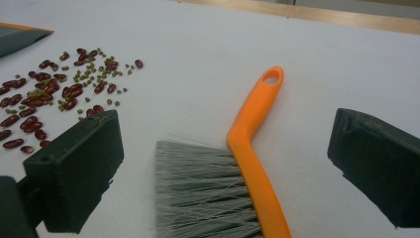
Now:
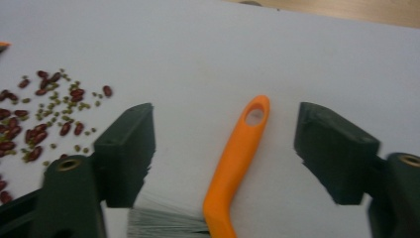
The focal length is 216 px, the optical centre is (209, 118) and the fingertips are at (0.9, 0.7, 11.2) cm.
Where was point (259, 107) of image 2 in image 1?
[274, 75]
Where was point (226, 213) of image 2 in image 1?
[249, 143]
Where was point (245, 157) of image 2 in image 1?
[264, 105]
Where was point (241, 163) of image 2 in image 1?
[260, 109]
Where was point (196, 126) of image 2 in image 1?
[217, 89]
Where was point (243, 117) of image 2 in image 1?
[261, 79]
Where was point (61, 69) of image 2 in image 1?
[98, 48]
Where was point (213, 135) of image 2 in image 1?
[233, 95]
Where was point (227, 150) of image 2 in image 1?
[247, 100]
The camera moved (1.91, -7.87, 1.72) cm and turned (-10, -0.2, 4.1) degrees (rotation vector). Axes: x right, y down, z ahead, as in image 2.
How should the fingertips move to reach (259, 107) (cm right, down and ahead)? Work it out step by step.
Same point in image 1: (274, 75)
Lens distortion: small
With the camera's turn undone = (274, 75) rotated by (10, 0.2, -4.1) degrees = (274, 29)
Shift in y = 29 - 107 = -78 px
Pixels from centre = 29 - 118 = -89 px
Depth = (focal length · move down - pixels from centre · move ahead) / shift = (216 · (-7.87) - (-89) · 1.72) / (-78) = (-1699.92 - (-153.08)) / (-78) = -1546.84 / (-78) = 19.8 cm
Right of the camera = (x - centre x) · depth / focal length = (259 - 209) · 19.8 / 216 = 4.6 cm
Down from the camera = (y - centre y) · depth / focal length = (107 - 118) · 19.8 / 216 = -1.0 cm
From the fingertips = (right, down, depth) - fingertips = (4.6, -1.0, 19.8) - (0.9, 0.7, 11.2) = (3.7, -1.7, 8.6) cm
Between the fingers? no
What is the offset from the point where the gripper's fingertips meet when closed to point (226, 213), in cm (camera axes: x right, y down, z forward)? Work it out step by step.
Same point in image 1: (249, 143)
Lens distortion: small
With the camera's turn undone = (249, 143) rotated by (10, 0.2, -4.1) degrees = (250, 102)
Shift in y = 102 - 213 = -111 px
Pixels from centre = 102 - 118 = -16 px
Depth = (focal length · move down - pixels from centre · move ahead) / shift = (216 · (-7.87) - (-16) · 1.72) / (-111) = (-1699.92 - (-27.52)) / (-111) = -1672.4 / (-111) = 15.1 cm
Right of the camera = (x - centre x) · depth / focal length = (226 - 209) · 15.1 / 216 = 1.2 cm
Down from the camera = (y - centre y) · depth / focal length = (213 - 118) · 15.1 / 216 = 6.6 cm
From the fingertips = (right, down, depth) - fingertips = (1.2, 6.6, 15.1) - (0.9, 0.7, 11.2) = (0.3, 5.9, 3.9) cm
Between the fingers? no
